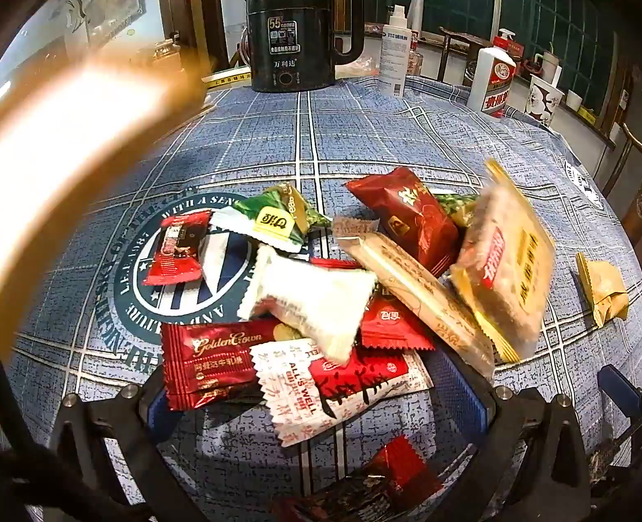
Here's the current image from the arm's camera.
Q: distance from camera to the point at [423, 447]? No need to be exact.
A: around 8 cm
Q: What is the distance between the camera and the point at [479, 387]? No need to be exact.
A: around 7 cm
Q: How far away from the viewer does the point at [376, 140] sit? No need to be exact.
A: around 23 cm
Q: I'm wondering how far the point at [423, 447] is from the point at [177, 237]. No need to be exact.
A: around 17 cm
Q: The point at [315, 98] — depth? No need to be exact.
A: around 32 cm
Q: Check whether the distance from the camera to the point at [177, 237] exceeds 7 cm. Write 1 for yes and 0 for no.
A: 1
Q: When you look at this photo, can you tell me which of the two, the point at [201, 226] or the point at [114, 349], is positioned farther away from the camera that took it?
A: the point at [201, 226]
